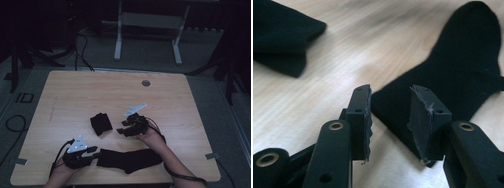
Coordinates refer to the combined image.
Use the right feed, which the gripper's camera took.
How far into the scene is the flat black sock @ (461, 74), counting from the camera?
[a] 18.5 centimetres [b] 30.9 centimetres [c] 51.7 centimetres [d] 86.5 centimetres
a

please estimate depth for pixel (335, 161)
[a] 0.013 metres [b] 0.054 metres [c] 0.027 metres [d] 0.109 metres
b

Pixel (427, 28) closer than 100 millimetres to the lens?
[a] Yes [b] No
b

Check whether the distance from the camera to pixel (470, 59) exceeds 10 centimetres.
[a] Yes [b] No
a

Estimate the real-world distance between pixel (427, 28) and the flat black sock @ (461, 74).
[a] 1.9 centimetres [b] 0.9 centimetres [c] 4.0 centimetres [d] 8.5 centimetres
d

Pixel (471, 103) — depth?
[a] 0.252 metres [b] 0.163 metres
b

